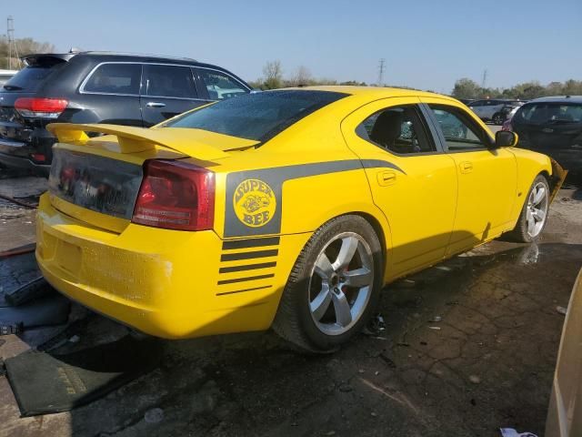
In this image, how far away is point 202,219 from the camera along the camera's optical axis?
2.20 m

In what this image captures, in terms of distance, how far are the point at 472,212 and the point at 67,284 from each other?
285cm

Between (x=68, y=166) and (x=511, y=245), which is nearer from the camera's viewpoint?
(x=68, y=166)

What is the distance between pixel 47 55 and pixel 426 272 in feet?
16.0

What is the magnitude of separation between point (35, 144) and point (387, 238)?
425 centimetres

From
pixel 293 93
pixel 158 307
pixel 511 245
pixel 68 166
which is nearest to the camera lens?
pixel 158 307

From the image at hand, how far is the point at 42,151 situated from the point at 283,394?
4.30 metres

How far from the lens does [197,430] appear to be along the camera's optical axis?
2225 millimetres

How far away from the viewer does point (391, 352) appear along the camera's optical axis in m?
2.91

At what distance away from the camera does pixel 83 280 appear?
2.43m

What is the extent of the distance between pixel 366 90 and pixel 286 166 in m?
1.16

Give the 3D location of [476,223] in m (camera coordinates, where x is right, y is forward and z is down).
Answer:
(1.45, 3.91, 0.04)

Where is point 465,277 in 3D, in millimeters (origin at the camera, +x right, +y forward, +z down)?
(1451, 4152, 489)

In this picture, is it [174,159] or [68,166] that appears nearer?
[174,159]

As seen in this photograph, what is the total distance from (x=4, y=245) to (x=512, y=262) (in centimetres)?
470

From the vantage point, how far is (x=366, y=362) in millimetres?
2801

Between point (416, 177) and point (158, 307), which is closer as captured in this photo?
point (158, 307)

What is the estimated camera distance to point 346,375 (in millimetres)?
2672

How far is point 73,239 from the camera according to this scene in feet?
8.07

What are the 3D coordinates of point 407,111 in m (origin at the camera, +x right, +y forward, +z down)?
(0.83, 3.55, -0.76)

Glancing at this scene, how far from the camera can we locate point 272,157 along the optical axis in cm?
252

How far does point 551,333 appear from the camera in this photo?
321cm

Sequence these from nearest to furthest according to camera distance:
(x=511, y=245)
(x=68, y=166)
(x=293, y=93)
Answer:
(x=68, y=166), (x=293, y=93), (x=511, y=245)
